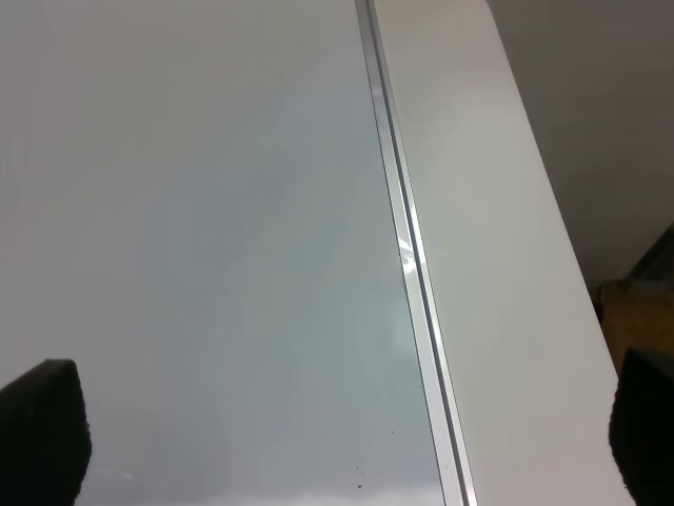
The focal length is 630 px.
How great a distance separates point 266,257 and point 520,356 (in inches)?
6.92

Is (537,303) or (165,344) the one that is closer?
(165,344)

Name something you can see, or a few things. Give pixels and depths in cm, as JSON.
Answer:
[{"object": "whiteboard", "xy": [212, 211], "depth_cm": 44.3}]

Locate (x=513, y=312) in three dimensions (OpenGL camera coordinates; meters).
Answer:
(0.118, -0.037, -0.421)

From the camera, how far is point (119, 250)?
416 mm

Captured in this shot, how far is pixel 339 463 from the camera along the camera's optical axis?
35.0cm

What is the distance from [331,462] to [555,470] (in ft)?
0.416

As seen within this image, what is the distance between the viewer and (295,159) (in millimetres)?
480

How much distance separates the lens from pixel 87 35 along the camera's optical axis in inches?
21.26

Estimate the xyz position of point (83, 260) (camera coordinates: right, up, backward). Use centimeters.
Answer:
(-16.0, -0.3, -40.9)

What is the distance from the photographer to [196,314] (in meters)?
0.394

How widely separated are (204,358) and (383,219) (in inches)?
6.39

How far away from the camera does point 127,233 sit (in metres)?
0.425

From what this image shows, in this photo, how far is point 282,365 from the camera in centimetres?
38.0

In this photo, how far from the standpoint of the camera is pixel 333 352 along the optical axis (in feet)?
1.277

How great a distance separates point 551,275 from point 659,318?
858 millimetres

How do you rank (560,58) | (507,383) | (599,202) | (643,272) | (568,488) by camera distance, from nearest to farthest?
(568,488) < (507,383) < (560,58) < (599,202) < (643,272)

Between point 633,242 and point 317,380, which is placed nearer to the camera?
point 317,380
